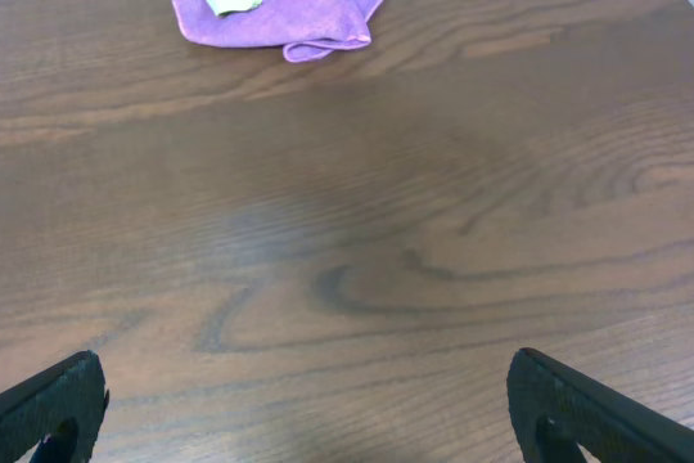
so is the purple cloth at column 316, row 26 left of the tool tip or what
No
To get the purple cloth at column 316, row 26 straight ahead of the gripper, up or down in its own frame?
Up
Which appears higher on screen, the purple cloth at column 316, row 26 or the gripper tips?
The purple cloth at column 316, row 26
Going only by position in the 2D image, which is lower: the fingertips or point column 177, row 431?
Point column 177, row 431
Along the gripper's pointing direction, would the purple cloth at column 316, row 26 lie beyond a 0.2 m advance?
Yes
